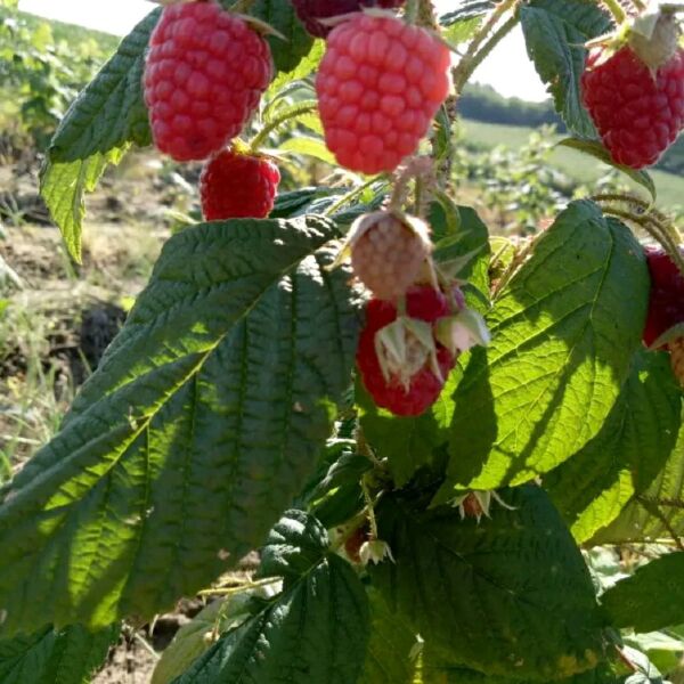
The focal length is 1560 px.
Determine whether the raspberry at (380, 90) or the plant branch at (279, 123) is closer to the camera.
the raspberry
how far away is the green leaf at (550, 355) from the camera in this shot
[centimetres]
approx. 29.2 centimetres
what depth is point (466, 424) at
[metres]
approx. 0.291 metres
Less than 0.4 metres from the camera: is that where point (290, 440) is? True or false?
true
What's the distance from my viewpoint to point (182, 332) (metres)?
approx. 0.270 metres
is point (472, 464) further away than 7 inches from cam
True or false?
true
